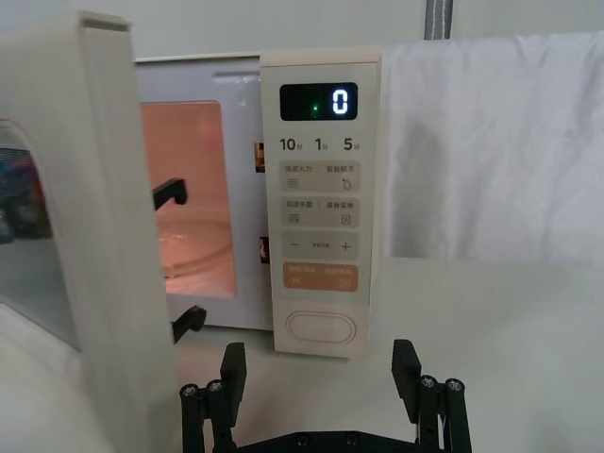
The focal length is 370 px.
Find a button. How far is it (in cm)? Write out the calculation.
Location: (321, 327)
Edges: (286, 324), (354, 329)
Apparent span = √((354 − 286)² + (329 − 324)²) = 68 px
True span ≈ 5.7 cm
Depth = focal length × true span / apparent span = 370 × 5.7 / 68 = 31.0 cm
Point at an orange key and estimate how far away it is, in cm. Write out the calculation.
Location: (321, 278)
Edges: (283, 274), (358, 278)
Apparent span = √((358 − 283)² + (278 − 274)²) = 75 px
True span ≈ 5.8 cm
Depth = focal length × true span / apparent span = 370 × 5.8 / 75 = 28.6 cm
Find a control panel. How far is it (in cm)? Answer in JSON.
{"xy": [319, 203], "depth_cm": 27.2}
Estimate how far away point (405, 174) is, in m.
0.602
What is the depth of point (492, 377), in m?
0.306
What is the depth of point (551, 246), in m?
0.588
